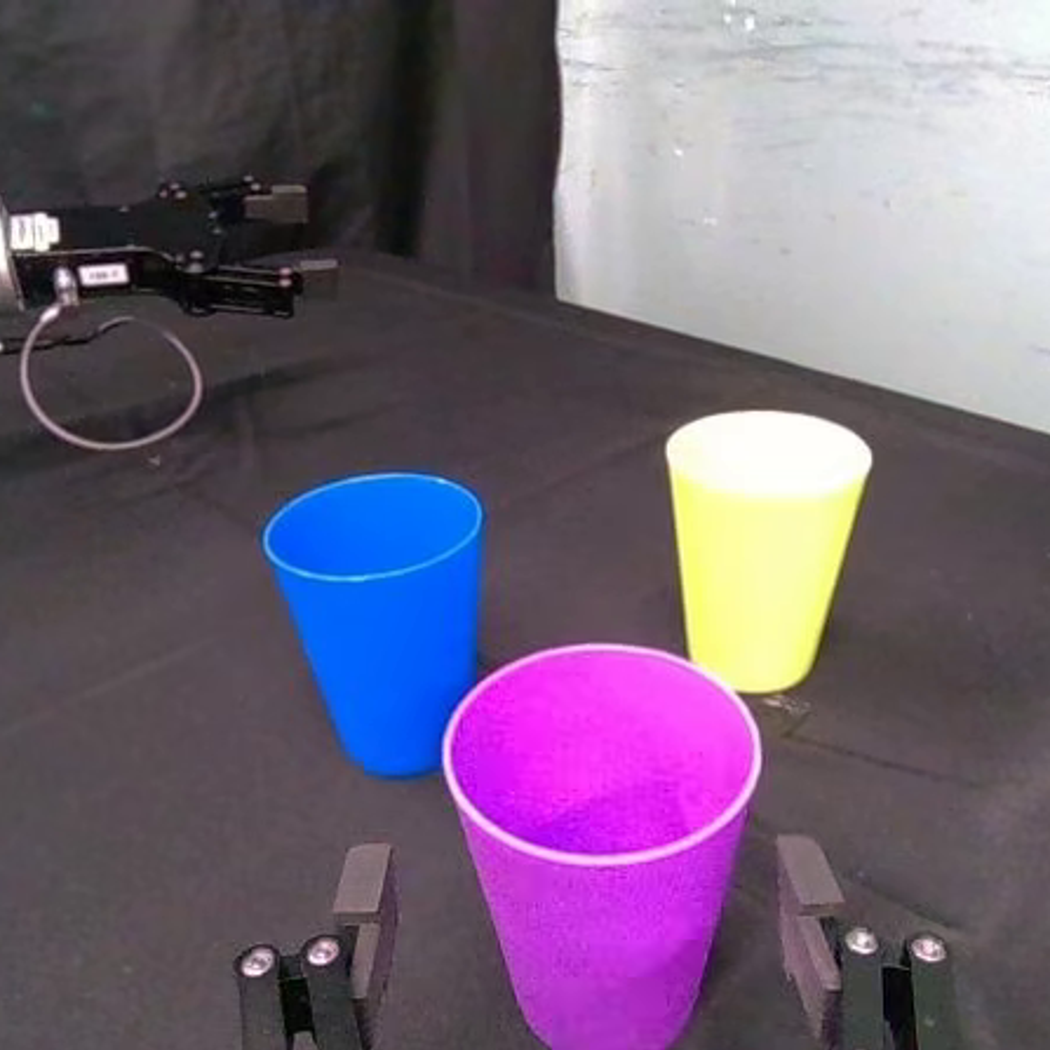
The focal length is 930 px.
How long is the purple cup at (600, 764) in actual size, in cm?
8.9 cm
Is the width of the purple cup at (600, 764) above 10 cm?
nope
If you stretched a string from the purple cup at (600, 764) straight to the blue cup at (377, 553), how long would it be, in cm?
12.0 cm
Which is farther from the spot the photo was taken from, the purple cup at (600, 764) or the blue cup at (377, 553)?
the blue cup
